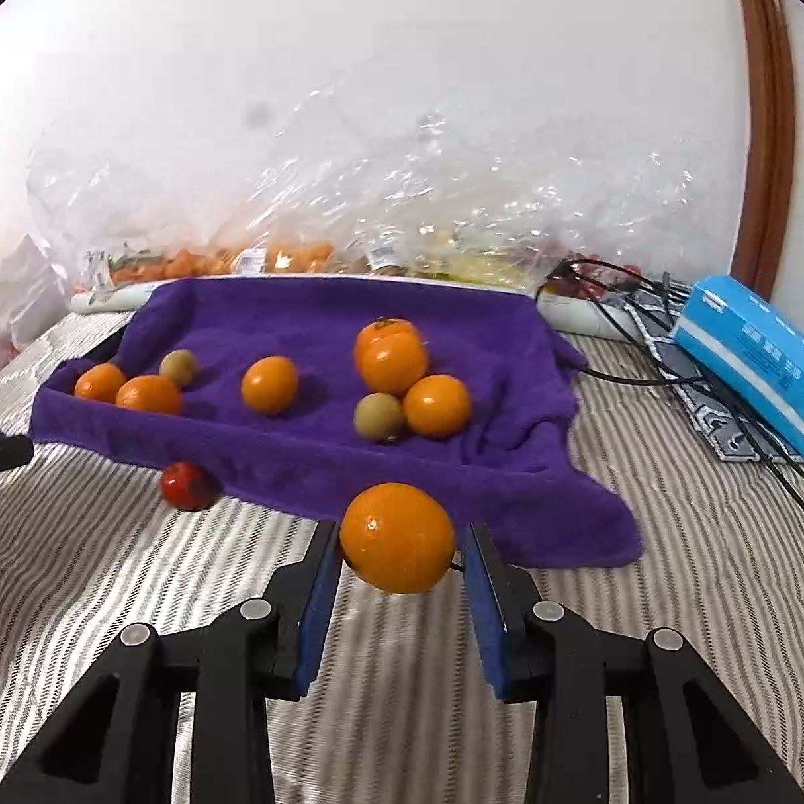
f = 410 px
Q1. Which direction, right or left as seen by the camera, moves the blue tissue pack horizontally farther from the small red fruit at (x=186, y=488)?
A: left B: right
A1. B

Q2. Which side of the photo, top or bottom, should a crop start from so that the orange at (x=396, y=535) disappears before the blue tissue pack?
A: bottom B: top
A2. A

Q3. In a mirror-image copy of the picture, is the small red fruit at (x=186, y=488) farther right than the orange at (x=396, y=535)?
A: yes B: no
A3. A

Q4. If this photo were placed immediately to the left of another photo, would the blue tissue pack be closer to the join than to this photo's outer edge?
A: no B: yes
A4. B

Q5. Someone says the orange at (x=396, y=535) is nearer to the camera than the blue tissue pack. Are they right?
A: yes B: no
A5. A

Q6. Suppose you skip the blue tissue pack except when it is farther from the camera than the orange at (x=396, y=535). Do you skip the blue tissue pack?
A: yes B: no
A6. B

